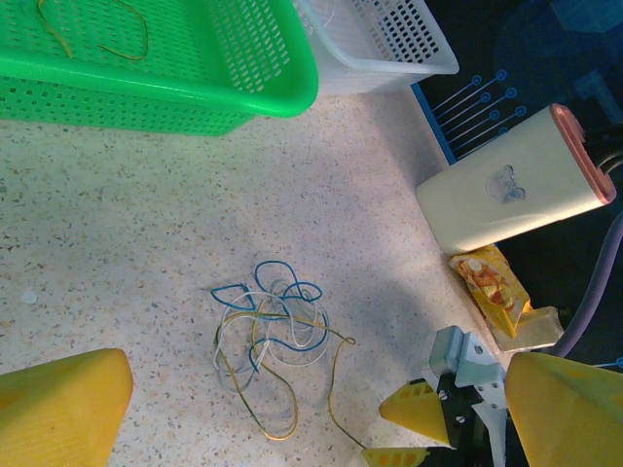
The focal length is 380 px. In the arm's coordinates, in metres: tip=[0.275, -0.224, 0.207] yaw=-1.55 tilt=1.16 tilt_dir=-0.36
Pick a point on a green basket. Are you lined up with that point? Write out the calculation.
Green basket: at (226, 62)
Where the gripper would land if lowered straight down: (106, 421)
Error right in the image ≈ 0.019 m
Error up in the image ≈ 0.327 m
Image right, in the arm's axes = (cos(yaw), sin(yaw)) = (cos(-1.55), sin(-1.55)) = (0.021, -1.000)
Image up, in the arm's axes = (-sin(yaw), cos(yaw)) = (1.000, 0.021)
Move = error right * image right + error up * image up = 0.019 * (0.021, -1.000) + 0.327 * (1.000, 0.021) = (0.327, -0.012) m
Target = tip + move = (0.275, -0.224) + (0.327, -0.012) = (0.602, -0.236) m
Distance to move = sqrt(0.327^2 + (-0.012)^2) = 0.327 m
Lined up (within 0.02 m)? 0.327 >= 0.02, so no
